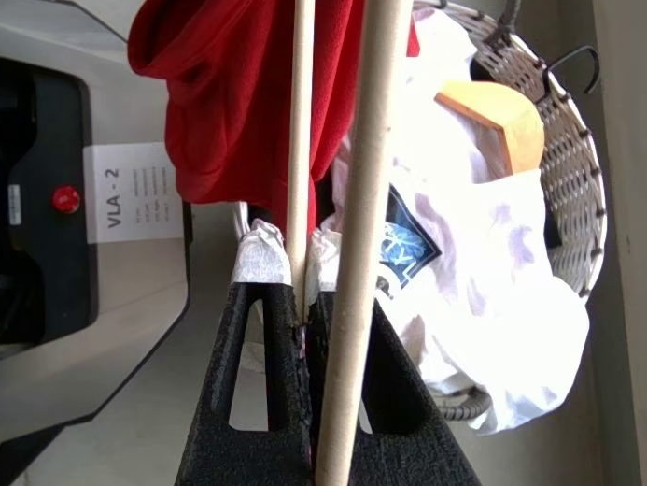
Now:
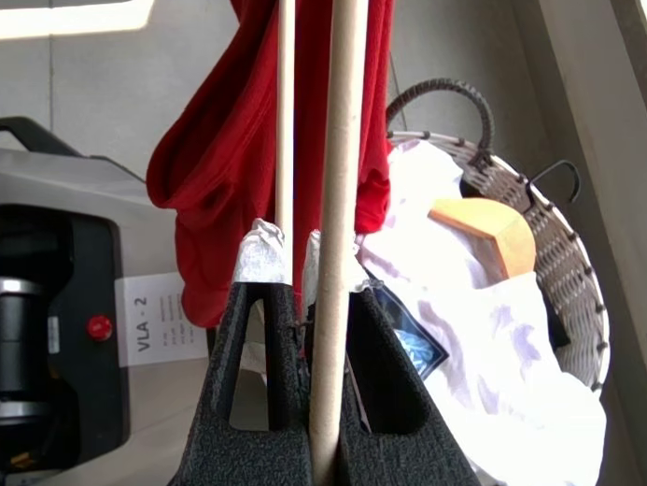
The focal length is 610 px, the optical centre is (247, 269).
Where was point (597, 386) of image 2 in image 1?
[585, 292]
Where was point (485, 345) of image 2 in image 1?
[479, 244]
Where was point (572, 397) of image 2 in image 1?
[560, 304]
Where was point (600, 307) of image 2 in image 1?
[601, 212]
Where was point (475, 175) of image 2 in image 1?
[489, 55]
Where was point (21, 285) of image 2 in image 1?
out of view
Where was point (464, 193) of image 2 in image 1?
[474, 75]
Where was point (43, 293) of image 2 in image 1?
[2, 157]
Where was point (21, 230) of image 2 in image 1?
out of view
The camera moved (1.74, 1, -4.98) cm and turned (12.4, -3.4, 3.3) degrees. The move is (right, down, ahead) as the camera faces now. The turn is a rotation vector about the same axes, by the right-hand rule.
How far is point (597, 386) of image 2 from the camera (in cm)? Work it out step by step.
Same point in image 1: (585, 292)
Lens distortion: small
Without the rotation = (585, 292) rotated by (-12.4, 3.4, -3.3) degrees = (650, 408)
Parallax in x = 650 − 597 = 53 px
Pixels from centre = 650 − 247 = 403 px
Depth = (focal length × move right − pixels from centre × move ahead) ÷ parallax = (610 × 1.74 − 403 × (-4.98)) ÷ 53 = (1061.4 − (-2006.94)) ÷ 53 = 3068.34 ÷ 53 = 57.9 cm
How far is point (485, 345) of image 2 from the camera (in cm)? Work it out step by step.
Same point in image 1: (479, 244)
Lens distortion: small
Without the rotation = (479, 244) rotated by (-12.4, 3.4, -3.3) degrees = (527, 363)
Parallax in x = 527 − 485 = 42 px
Pixels from centre = 527 − 247 = 280 px
Depth = (focal length × move right − pixels from centre × move ahead) ÷ parallax = (610 × 1.74 − 280 × (-4.98)) ÷ 42 = (1061.4 − (-1394.4)) ÷ 42 = 2455.8 ÷ 42 = 58.5 cm
